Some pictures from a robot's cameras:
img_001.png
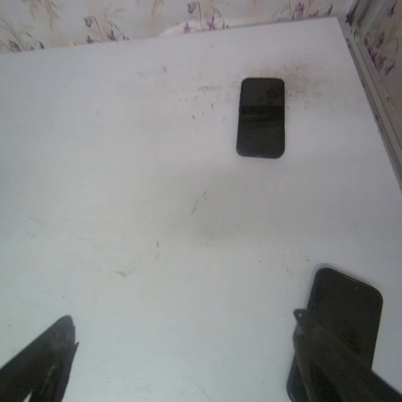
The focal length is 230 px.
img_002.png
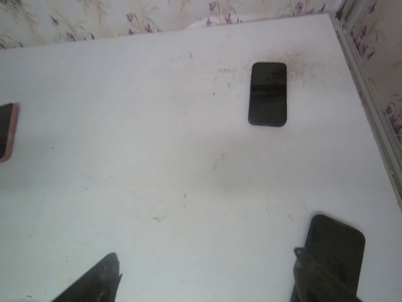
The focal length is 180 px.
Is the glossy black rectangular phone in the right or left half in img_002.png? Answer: right
